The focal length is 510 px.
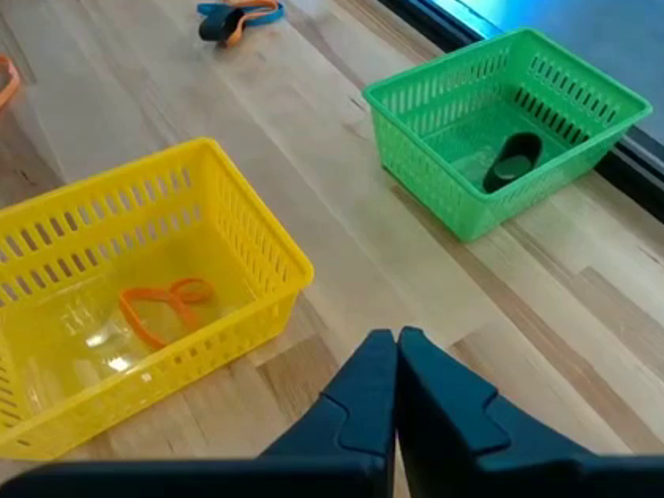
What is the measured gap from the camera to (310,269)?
23.1 cm

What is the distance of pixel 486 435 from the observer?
0.06m

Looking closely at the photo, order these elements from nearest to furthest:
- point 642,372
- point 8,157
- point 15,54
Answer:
point 642,372
point 8,157
point 15,54

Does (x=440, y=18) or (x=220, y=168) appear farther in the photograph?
(x=440, y=18)

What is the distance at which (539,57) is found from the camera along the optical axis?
0.36 meters

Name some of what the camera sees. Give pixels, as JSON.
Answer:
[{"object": "orange band", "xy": [162, 307]}, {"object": "black rubber band", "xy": [516, 158]}]

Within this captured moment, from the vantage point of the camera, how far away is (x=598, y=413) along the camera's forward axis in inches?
9.95

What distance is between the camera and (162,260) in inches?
11.74

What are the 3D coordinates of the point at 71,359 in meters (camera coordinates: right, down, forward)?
(-0.130, 0.056, 0.261)

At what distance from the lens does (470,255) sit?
31.2 cm

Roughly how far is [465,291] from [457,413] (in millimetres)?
238

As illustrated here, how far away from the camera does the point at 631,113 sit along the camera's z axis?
320mm

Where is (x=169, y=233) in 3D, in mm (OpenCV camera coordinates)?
(-94, -9, 302)

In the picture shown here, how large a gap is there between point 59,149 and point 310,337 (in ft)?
0.74

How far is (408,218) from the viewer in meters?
0.33

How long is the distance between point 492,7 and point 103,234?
238.9 centimetres

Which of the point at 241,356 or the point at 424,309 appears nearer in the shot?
the point at 241,356

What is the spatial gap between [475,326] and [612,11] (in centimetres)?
254.6
